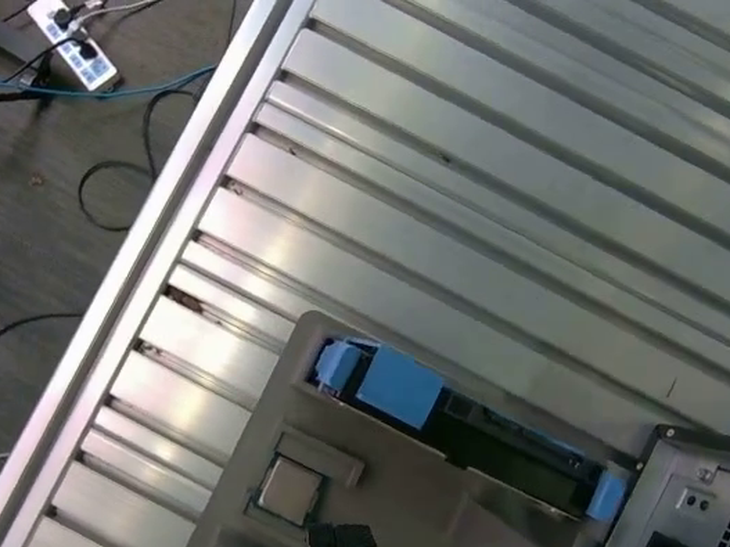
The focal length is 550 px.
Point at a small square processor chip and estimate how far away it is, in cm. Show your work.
Pixel: (290, 486)
Opposite edges: (264, 478), (315, 503)
Span in pixels = √((315 - 264)² + (503 - 478)²) = 57 px
Actual span ≈ 3.4 cm
Depth = focal length × actual span / span in pixels = 550 × 3.4 / 57 = 32.8 cm
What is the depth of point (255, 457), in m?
0.341
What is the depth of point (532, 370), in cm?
35.3
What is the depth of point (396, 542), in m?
0.340
